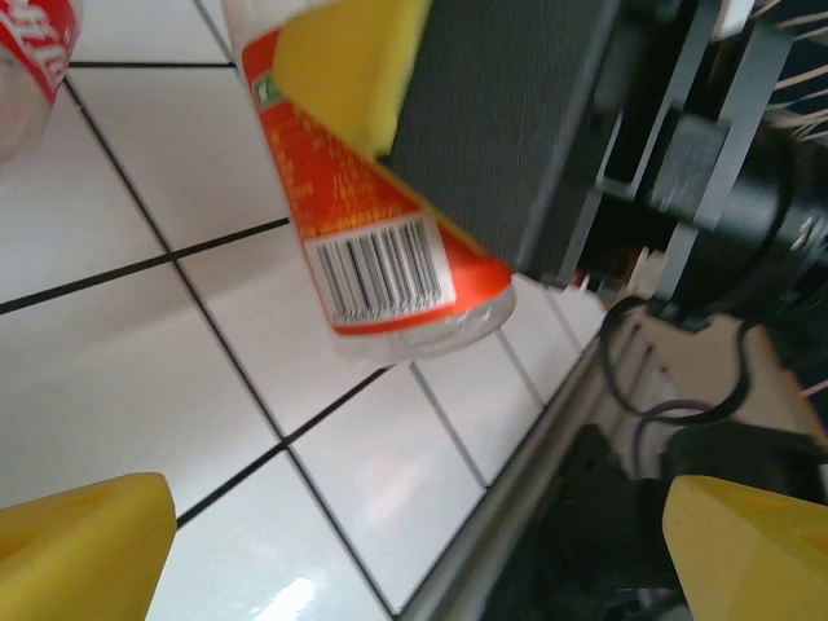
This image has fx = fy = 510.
horizontal and vertical fingertip correction for the red label at (39, 29) (cm; use signs: + is left and down) ... (12.9, -8.2)
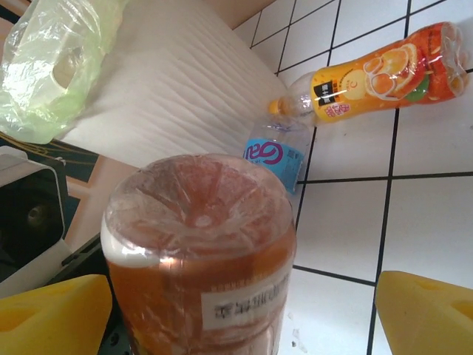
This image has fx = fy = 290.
horizontal and vertical fingertip correction for the orange bottle at (417, 69) (cm; use signs: + is left and down) ... (-14.6, -4.8)
